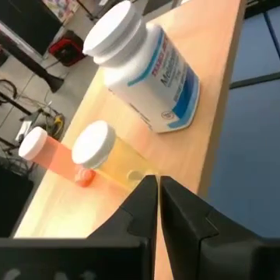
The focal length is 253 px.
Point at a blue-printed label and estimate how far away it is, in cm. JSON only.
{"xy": [170, 81], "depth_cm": 16.5}
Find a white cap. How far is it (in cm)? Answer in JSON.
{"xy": [32, 143], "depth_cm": 18.9}
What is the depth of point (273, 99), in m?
0.32
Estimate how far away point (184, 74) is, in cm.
17.7
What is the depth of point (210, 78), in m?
0.20
